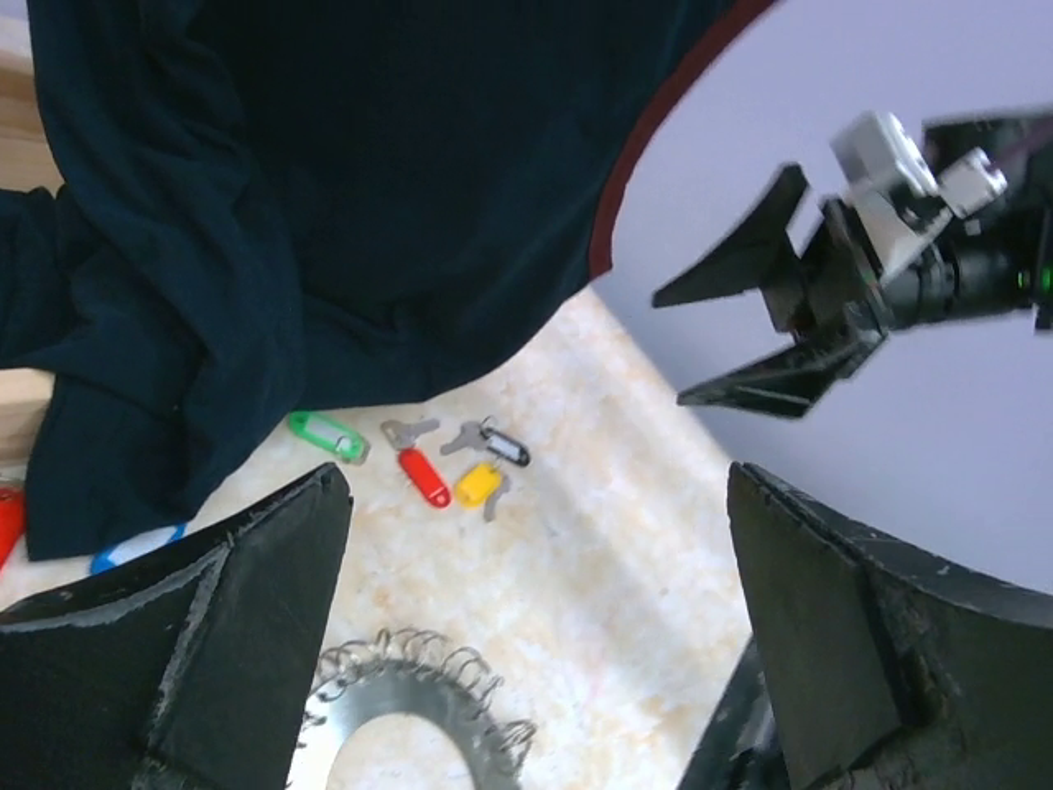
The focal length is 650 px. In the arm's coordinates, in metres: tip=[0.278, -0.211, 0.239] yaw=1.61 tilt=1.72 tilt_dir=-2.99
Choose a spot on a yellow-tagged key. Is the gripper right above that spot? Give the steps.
Yellow-tagged key: pixel (473, 489)
Where the gripper would land: (226, 780)
Error right in the picture ≈ 0.096 m
Error up in the picture ≈ 0.212 m
Picture right, in the arm's axes = (cos(yaw), sin(yaw)) = (cos(1.61), sin(1.61)) = (-0.039, 0.999)
Picture up, in the arm's axes = (-sin(yaw), cos(yaw)) = (-0.999, -0.039)
Move = error right × picture right + error up × picture up = 0.096 × (-0.039, 0.999) + 0.212 × (-0.999, -0.039) = (-0.216, 0.088) m
Goal = tip + move = (0.278, -0.211) + (-0.216, 0.088) = (0.062, -0.123) m
Distance to move = √((-0.216)² + 0.088²) = 0.233 m
Lined up (within 0.02 m)? 0.233 ≥ 0.02, so no
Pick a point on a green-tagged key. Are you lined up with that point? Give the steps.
Green-tagged key: pixel (316, 428)
Where the gripper would land: (226, 780)
Error right in the picture ≈ -0.021 m (measured in the arm's xy plane; from this camera angle, the point appears right of the landing spot)
Error up in the picture ≈ 0.195 m
Picture right, in the arm's axes = (cos(yaw), sin(yaw)) = (cos(1.61), sin(1.61)) = (-0.039, 0.999)
Picture up, in the arm's axes = (-sin(yaw), cos(yaw)) = (-0.999, -0.039)
Move = error right × picture right + error up × picture up = -0.021 × (-0.039, 0.999) + 0.195 × (-0.999, -0.039) = (-0.194, -0.029) m
Goal = tip + move = (0.278, -0.211) + (-0.194, -0.029) = (0.084, -0.240) m
Distance to move = √((-0.194)² + (-0.029)²) = 0.196 m
Lined up (within 0.02 m)? 0.196 ≥ 0.02, so no
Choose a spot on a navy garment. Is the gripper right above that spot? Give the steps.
Navy garment: pixel (326, 204)
Where the gripper would land: (226, 780)
Error right in the picture ≈ -0.080 m (measured in the arm's xy plane; from this camera angle, the point appears right of the landing spot)
Error up in the picture ≈ 0.242 m
Picture right, in the arm's axes = (cos(yaw), sin(yaw)) = (cos(1.61), sin(1.61)) = (-0.039, 0.999)
Picture up, in the arm's axes = (-sin(yaw), cos(yaw)) = (-0.999, -0.039)
Move = error right × picture right + error up × picture up = -0.080 × (-0.039, 0.999) + 0.242 × (-0.999, -0.039) = (-0.239, -0.089) m
Goal = tip + move = (0.278, -0.211) + (-0.239, -0.089) = (0.039, -0.300) m
Distance to move = √((-0.239)² + (-0.089)²) = 0.255 m
Lined up (within 0.02 m)? 0.255 ≥ 0.02, so no
